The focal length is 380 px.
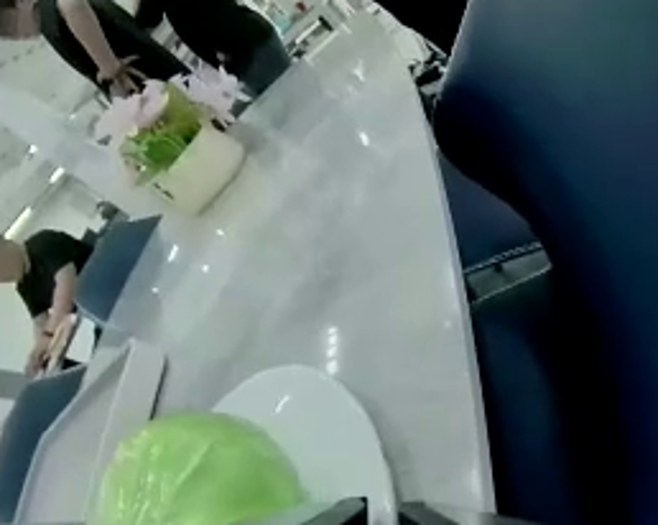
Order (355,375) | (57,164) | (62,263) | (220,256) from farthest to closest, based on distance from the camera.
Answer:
1. (57,164)
2. (62,263)
3. (220,256)
4. (355,375)

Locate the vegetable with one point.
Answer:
[192, 480]

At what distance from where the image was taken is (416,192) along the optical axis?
197 millimetres

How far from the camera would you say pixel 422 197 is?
19.1 centimetres

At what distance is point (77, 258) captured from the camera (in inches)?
62.44

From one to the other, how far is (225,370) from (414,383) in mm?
142

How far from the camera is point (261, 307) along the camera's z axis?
0.806ft

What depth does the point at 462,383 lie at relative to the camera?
0.113 metres

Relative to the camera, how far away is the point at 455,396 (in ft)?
0.367

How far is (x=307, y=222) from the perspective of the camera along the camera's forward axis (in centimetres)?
27.1

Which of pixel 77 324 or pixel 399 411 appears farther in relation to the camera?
pixel 77 324

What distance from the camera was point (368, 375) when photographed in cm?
14.4

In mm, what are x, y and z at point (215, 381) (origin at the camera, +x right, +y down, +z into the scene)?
(-73, 73, 232)

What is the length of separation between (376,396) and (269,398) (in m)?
0.050

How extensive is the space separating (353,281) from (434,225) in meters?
0.049

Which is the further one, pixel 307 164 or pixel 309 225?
pixel 307 164

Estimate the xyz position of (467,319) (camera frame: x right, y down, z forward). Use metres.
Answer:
(0.050, 0.020, 0.130)

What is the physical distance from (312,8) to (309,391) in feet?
9.376
